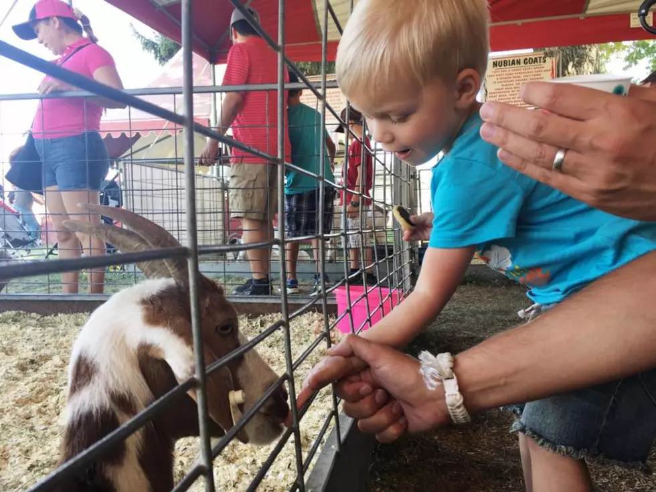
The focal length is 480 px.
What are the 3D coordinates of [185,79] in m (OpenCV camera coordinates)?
(-0.16, -0.19, 0.56)

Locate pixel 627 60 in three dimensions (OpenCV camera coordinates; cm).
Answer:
(513, -317, 827)

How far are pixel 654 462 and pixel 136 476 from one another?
1.64 meters

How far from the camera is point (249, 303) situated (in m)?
3.30

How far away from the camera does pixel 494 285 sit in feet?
17.3

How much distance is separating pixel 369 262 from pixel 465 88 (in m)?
3.42

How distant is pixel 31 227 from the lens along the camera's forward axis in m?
5.12

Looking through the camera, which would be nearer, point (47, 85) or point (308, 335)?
point (47, 85)

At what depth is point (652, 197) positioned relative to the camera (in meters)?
0.73

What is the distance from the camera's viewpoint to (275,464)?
148cm

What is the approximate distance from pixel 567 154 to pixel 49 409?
81.2 inches

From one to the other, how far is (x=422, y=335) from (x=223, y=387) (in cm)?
199

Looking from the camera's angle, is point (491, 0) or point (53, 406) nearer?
point (53, 406)

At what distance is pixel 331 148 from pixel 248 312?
5.16ft

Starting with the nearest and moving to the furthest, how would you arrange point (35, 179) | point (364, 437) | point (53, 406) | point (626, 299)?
point (626, 299)
point (364, 437)
point (53, 406)
point (35, 179)

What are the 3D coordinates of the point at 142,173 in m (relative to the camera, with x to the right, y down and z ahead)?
(-2.26, -0.89, 5.89)

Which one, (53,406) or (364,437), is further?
(53,406)

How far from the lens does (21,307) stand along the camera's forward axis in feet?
11.7

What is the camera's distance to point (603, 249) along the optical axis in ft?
3.07

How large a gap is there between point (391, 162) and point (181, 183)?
3540mm

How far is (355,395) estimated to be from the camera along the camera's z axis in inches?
39.9

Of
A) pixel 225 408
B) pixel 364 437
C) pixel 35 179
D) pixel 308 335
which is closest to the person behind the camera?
pixel 225 408

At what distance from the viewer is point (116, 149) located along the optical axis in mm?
7172
